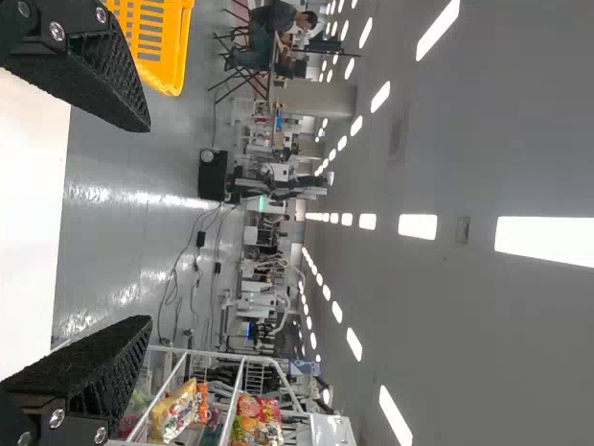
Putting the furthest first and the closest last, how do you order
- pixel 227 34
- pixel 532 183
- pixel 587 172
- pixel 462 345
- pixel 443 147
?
pixel 227 34 > pixel 443 147 > pixel 462 345 > pixel 532 183 > pixel 587 172

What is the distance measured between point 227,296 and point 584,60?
670.4cm

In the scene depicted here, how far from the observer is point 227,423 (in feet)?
4.21

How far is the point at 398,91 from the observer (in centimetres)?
590.9

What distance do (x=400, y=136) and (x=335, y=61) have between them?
212.16 inches

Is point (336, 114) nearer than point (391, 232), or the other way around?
point (391, 232)

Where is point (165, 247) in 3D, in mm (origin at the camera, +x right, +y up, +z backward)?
(-1208, -229, -3471)

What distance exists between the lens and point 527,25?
2.82 metres

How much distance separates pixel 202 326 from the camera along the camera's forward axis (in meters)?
5.56

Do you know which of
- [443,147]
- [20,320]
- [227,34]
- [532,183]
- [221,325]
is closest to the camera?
[20,320]

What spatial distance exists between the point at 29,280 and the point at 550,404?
271.8 cm

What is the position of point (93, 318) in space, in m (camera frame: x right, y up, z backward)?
(-1.198, -0.566, -2.216)

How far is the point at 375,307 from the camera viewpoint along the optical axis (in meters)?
6.06

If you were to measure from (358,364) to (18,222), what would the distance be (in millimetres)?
6816

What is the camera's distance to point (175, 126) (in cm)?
340.9

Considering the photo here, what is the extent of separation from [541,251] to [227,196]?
10.945 ft

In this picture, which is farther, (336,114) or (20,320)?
(336,114)

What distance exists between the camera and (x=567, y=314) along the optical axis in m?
2.15

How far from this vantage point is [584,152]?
84.65 inches

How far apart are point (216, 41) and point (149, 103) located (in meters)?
2.30

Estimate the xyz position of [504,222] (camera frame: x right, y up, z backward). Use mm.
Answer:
(1562, 7, -2816)

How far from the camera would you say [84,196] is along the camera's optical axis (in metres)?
2.00

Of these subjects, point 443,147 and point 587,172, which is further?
point 443,147
